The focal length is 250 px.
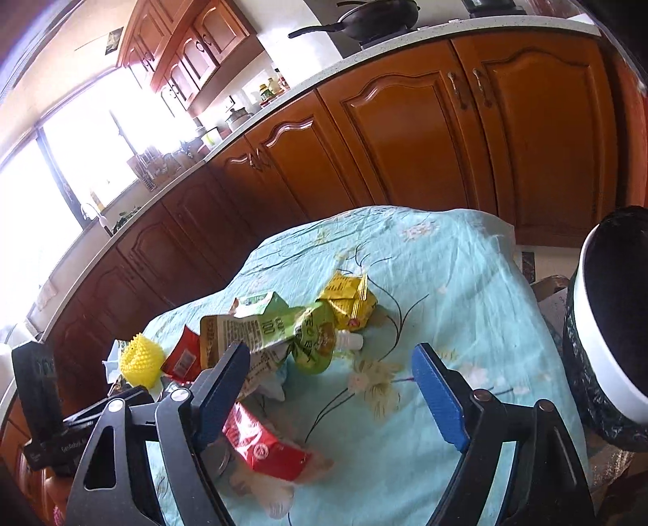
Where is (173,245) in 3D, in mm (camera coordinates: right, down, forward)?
(-848, -177, 1163)

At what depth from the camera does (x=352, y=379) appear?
7.84 inches

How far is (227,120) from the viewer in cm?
138.6

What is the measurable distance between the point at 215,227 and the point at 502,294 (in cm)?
145.3

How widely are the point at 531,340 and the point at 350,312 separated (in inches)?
5.96

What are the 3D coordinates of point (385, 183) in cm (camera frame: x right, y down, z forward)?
(19.6, -33.2, 81.4)

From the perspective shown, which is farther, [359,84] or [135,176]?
[135,176]

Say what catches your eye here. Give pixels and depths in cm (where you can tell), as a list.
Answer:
- green pouch [284, 328]: 20.9 cm
- black bag [608, 336]
- red carton [263, 445]: 13.6 cm

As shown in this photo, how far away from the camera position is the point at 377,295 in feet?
0.845

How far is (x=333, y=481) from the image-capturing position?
0.136 m

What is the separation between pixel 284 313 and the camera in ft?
0.734

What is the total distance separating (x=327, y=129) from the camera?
2.460ft

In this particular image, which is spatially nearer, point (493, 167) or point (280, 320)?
point (280, 320)

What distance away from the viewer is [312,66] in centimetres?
80.4

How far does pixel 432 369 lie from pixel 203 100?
2.091 meters

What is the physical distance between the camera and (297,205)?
3.732 ft

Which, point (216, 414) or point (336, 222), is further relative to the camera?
point (336, 222)

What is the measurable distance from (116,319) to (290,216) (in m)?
1.096
